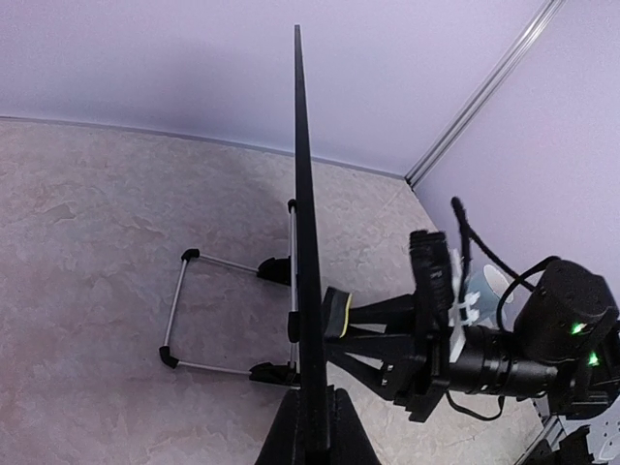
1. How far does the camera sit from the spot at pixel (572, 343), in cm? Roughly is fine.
18cm
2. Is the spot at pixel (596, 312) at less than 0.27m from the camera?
yes
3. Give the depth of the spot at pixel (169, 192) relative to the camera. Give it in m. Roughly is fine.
0.47m
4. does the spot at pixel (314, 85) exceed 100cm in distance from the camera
no
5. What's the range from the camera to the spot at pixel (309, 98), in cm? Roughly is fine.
63cm
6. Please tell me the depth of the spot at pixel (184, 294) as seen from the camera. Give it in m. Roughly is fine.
0.38m
